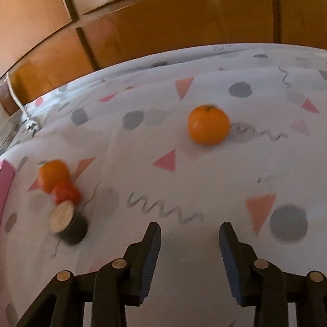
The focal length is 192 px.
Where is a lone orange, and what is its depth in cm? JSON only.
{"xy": [208, 124], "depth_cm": 16.5}
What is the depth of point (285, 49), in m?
0.273
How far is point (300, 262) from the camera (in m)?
0.103
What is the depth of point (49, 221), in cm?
13.0
